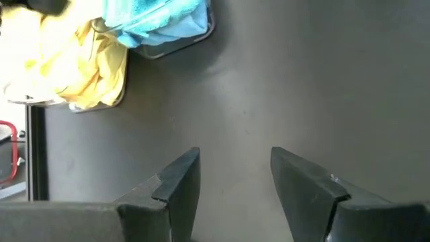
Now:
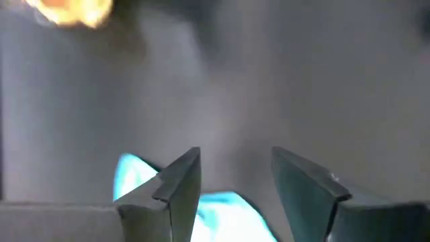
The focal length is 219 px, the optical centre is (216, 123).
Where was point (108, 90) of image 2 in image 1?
[126, 160]
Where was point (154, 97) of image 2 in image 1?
[166, 161]
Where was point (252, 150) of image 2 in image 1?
[273, 209]
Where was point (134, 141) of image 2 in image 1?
hidden
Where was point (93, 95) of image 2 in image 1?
[113, 166]
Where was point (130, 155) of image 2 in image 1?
hidden
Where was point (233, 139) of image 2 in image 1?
[249, 197]
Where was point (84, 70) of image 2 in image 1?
[105, 143]
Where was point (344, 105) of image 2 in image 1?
[374, 140]
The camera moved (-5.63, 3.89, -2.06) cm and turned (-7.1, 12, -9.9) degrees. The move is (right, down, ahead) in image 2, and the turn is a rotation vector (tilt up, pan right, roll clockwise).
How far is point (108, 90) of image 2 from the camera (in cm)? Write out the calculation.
Match in image 1: (126, 160)
Lens distortion: small
With the camera's turn undone = (126, 160) rotated by (7.1, -12, 9.9) degrees = (64, 113)
Parallax in x = 64 − 108 = -44 px
Pixels from centre = 64 − 216 = -152 px
Depth = (focal length × move right − pixels from centre × move ahead) ÷ parallax = (219 × (-5.63) − (-152) × (-2.06)) ÷ (-44) = (-1232.97 − 313.12) ÷ (-44) = -1546.09 ÷ (-44) = 35.1 cm
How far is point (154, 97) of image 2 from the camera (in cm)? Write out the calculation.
Match in image 1: (166, 161)
Lens distortion: small
With the camera's turn undone = (166, 161) rotated by (7.1, -12, 9.9) degrees = (112, 122)
Parallax in x = 112 − 154 = -42 px
Pixels from centre = 112 − 216 = -104 px
Depth = (focal length × move right − pixels from centre × move ahead) ÷ parallax = (219 × (-5.63) − (-104) × (-2.06)) ÷ (-42) = (-1232.97 − 214.24) ÷ (-42) = -1447.21 ÷ (-42) = 34.5 cm
